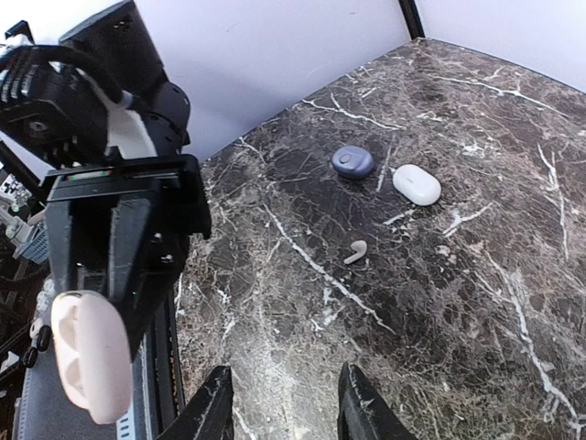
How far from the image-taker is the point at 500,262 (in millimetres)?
251

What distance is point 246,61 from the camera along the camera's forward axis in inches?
24.71

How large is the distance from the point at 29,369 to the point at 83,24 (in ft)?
2.41

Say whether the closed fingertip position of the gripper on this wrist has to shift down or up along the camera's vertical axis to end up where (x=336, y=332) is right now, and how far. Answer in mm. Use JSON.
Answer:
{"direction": "down", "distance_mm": 57}

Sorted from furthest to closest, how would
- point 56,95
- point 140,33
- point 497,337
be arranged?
point 497,337 > point 140,33 > point 56,95

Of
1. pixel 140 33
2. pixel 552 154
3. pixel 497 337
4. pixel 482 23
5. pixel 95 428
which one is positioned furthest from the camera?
pixel 482 23

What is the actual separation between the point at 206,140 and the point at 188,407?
2.265 feet

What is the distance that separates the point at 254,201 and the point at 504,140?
38.0 centimetres

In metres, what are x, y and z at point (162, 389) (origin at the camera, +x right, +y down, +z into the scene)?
(-0.152, 0.209, 0.333)

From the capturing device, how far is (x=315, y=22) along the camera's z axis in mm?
618

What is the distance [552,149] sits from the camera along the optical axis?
0.29 m

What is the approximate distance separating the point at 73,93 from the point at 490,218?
35.6 cm

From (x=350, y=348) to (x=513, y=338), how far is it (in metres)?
0.15

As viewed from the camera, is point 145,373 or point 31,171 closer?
point 145,373

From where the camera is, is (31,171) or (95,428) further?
(31,171)

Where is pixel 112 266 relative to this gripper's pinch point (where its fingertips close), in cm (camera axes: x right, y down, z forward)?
(-7.9, -3.1, 3.5)

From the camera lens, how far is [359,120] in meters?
0.51

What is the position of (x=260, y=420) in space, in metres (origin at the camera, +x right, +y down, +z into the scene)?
(-0.023, 0.193, 0.263)

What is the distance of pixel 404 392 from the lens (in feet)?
0.74

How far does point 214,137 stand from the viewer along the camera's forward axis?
0.70m

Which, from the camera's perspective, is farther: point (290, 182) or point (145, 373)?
point (290, 182)

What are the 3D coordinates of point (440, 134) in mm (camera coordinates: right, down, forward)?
(222, -122, 396)

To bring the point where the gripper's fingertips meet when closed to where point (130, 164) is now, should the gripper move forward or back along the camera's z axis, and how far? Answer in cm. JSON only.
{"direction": "forward", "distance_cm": 5.9}

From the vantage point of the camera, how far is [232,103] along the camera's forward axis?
66.8cm

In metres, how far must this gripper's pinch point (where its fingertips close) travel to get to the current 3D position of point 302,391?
0.20

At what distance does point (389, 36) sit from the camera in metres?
0.68

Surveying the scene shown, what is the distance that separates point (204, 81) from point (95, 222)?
0.56 metres
